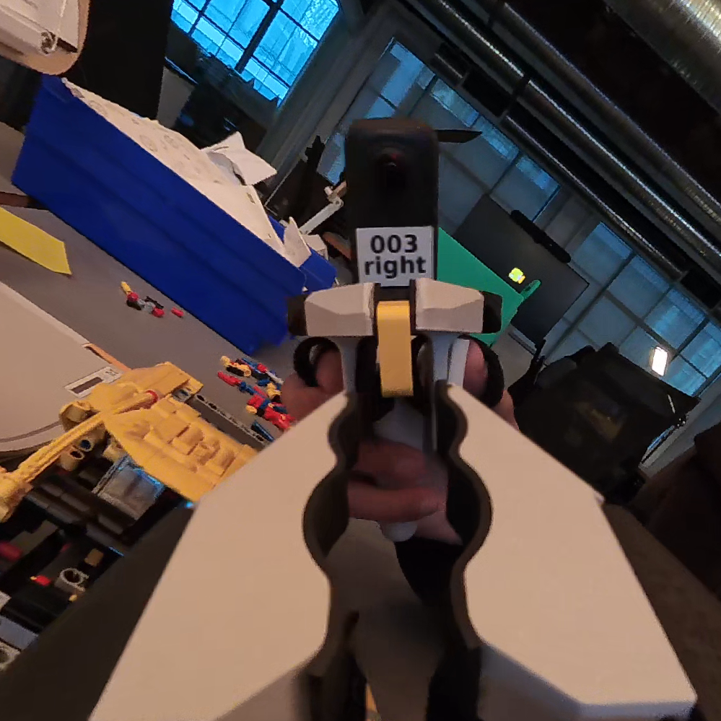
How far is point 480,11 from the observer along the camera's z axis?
5.451m

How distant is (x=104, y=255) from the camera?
58.8cm

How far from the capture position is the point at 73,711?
0.062 metres

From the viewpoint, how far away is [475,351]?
0.744 ft

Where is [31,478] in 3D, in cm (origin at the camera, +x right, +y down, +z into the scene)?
(-11.0, 4.2, 20.2)

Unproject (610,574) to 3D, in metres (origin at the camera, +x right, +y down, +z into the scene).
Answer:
(0.036, 0.031, 0.076)

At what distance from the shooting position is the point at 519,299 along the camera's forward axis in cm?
151.8

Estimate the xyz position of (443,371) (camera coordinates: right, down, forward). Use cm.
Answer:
(3.0, 0.6, 20.2)

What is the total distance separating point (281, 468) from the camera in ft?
0.338

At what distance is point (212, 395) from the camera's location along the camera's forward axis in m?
0.466

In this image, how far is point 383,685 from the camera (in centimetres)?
28.4

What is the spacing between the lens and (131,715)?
0.061 meters
